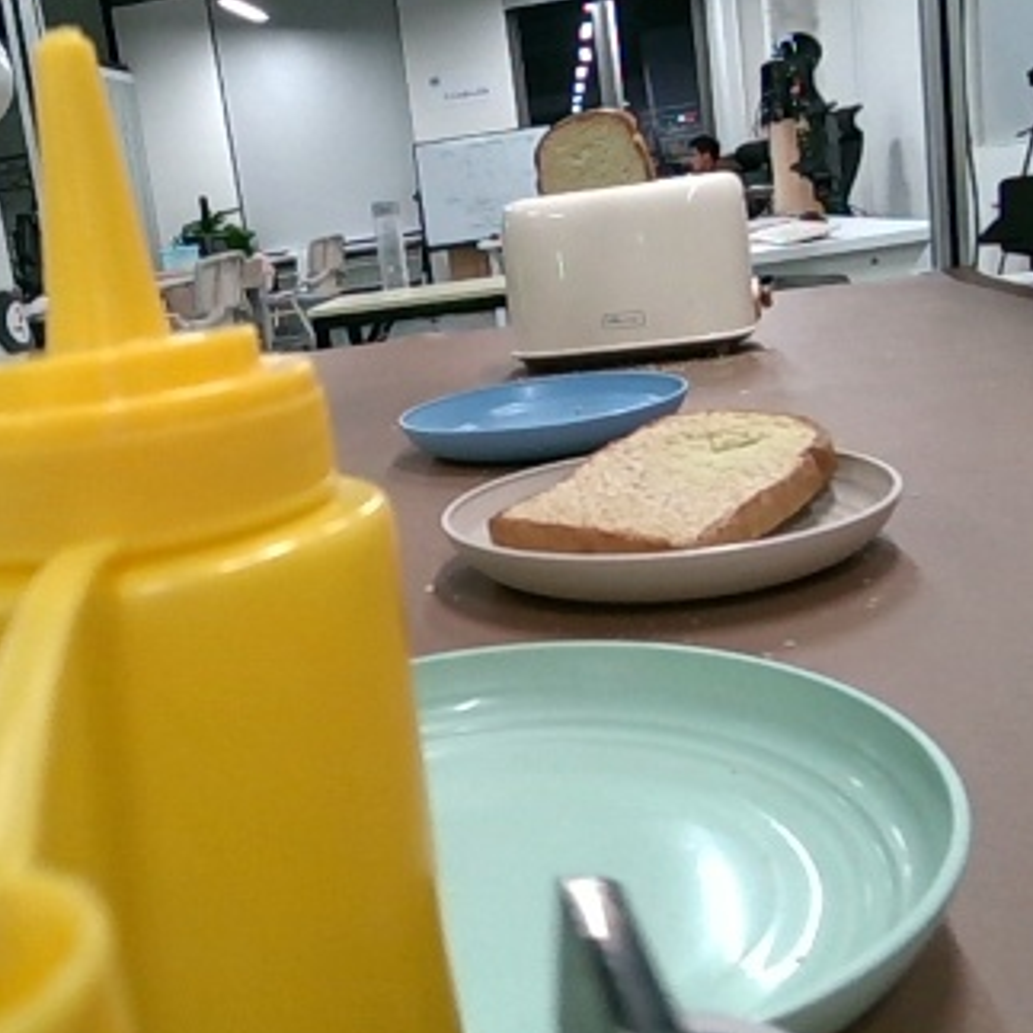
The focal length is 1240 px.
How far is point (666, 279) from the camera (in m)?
1.14
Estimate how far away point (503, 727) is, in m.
0.37
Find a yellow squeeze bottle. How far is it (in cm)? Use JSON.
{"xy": [164, 1012], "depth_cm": 10.2}
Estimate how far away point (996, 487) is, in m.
0.58
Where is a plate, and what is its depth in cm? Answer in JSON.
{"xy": [775, 820], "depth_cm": 30.0}
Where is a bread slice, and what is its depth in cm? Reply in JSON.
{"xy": [705, 481], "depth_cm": 55.5}
